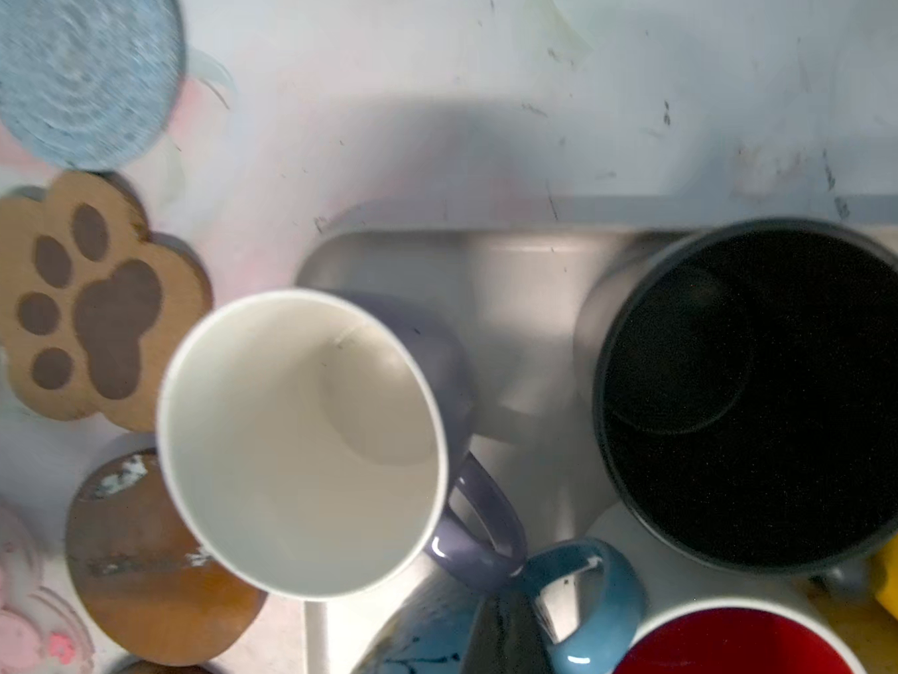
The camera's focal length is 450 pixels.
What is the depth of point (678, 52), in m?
0.19
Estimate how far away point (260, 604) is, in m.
0.24
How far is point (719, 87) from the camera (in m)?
0.19
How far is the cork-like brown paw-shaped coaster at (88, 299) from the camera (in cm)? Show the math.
Actual span ≈ 12.0 cm
Edge pixels: (29, 407), (129, 197)
Span in pixels = √((129 - 29)² + (407 - 197)²) = 233 px
Depth = focal length × actual span / span in pixels = 450 × 12.0 / 233 = 23.2 cm
